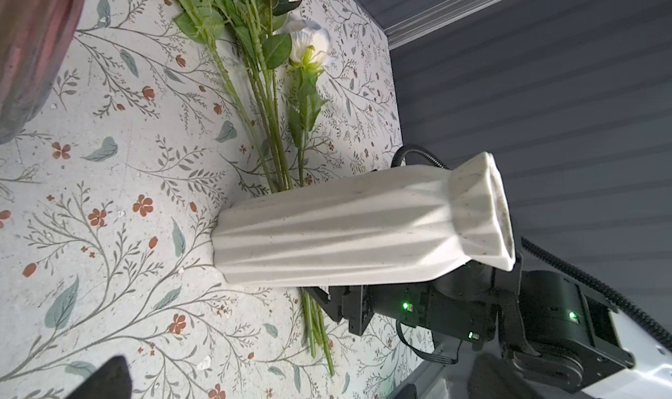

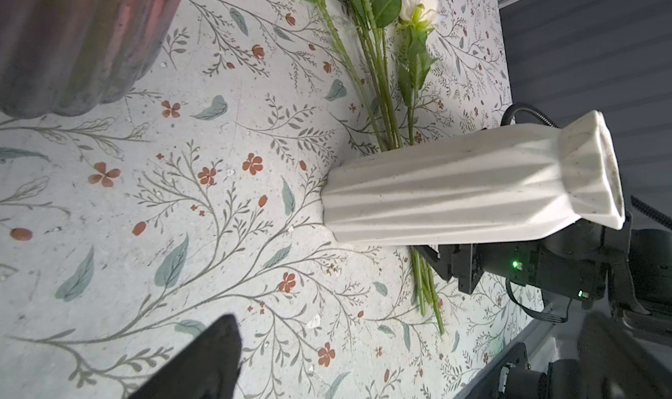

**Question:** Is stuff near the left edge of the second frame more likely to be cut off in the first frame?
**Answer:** yes

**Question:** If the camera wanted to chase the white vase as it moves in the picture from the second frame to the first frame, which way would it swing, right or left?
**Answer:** left

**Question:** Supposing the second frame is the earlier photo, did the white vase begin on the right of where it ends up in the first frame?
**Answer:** yes

